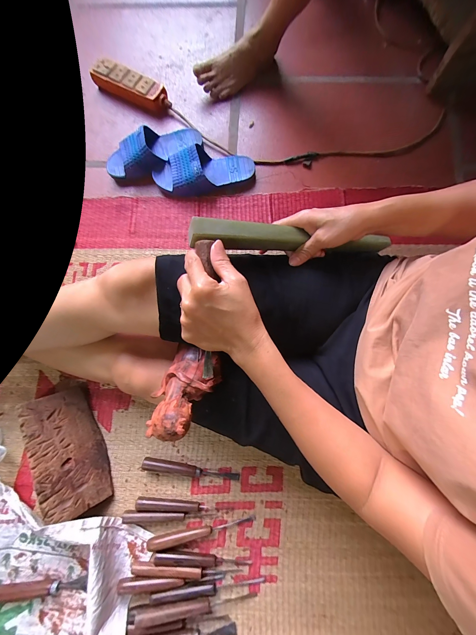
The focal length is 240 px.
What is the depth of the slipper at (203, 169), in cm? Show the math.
Edges: (154, 182), (251, 159)
True span across the view ~ 21.8 cm
Apparent span = sqrt((251 - 154)**2 + (182 - 159)**2) = 100 px
Distance = focal length * true span / apparent span = 240 * 21.8 / 100 = 52.3 cm
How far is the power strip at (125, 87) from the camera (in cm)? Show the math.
Edges: (91, 67), (170, 105)
True span across the view ~ 20.9 cm
Apparent span = sqrt((170 - 91)**2 + (105 - 67)**2) = 88 px
Distance = focal length * true span / apparent span = 240 * 20.9 / 88 = 57.0 cm
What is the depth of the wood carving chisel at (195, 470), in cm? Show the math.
Edges: (142, 463), (239, 478)
True span across the view ~ 18.0 cm
Apparent span = sqrt((239 - 142)**2 + (478 - 463)**2) = 98 px
Distance = focal length * true span / apparent span = 240 * 18.0 / 98 = 44.1 cm
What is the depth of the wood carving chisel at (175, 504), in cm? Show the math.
Edges: (134, 505), (215, 508)
True span across the view ~ 14.3 cm
Apparent span = sqrt((215 - 134)**2 + (508 - 505)**2) = 81 px
Distance = focal length * true span / apparent span = 240 * 14.3 / 81 = 42.4 cm
